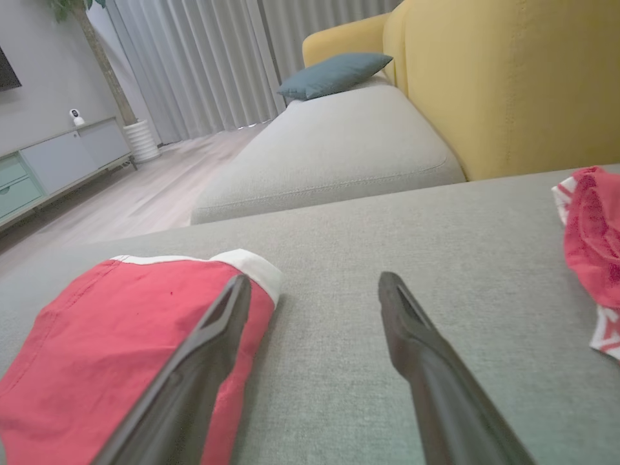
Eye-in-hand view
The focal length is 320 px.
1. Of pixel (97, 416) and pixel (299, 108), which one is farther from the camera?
pixel (299, 108)
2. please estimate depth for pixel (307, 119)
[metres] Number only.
1.03
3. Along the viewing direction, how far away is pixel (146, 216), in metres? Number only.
1.76
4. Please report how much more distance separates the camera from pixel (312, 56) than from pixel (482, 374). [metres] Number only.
2.51
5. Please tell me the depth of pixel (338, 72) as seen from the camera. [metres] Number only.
1.57
